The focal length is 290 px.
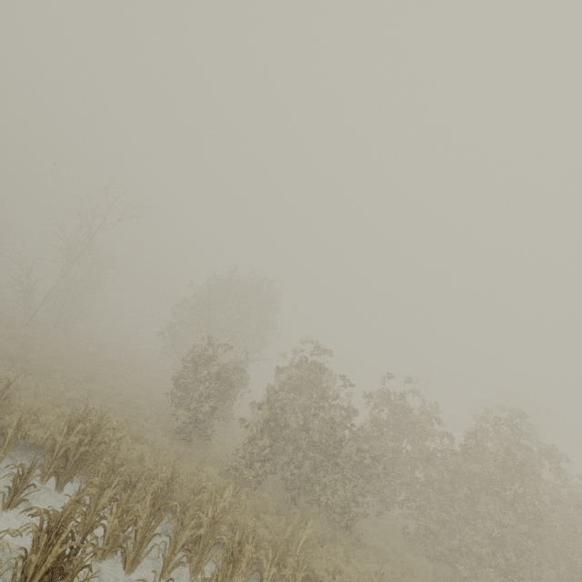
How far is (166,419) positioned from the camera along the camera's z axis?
16.2 m

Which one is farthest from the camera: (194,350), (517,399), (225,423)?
(517,399)

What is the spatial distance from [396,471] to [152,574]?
11.9 meters

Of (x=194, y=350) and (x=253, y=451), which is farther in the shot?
(x=194, y=350)

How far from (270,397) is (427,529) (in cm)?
867

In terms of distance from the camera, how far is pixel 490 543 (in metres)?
10.7

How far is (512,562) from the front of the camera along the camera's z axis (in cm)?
1035

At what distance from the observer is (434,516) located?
12.2 meters

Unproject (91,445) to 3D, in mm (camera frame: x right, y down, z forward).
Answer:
(-5579, 4308, 8133)

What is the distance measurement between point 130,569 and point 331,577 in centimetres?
527

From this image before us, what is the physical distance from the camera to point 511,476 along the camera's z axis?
471 inches

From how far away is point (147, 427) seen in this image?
13.4 metres

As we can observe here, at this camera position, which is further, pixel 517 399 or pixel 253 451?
pixel 517 399

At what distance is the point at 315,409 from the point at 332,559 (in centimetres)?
588

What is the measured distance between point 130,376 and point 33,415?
1194cm

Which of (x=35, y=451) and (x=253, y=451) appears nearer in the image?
(x=35, y=451)

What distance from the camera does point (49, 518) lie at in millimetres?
4895

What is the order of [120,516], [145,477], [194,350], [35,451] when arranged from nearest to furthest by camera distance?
1. [120,516]
2. [145,477]
3. [35,451]
4. [194,350]

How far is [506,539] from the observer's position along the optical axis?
10.8m

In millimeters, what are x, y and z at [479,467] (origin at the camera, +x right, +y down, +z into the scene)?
(7827, 7336, 12070)

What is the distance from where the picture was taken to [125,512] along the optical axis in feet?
21.0
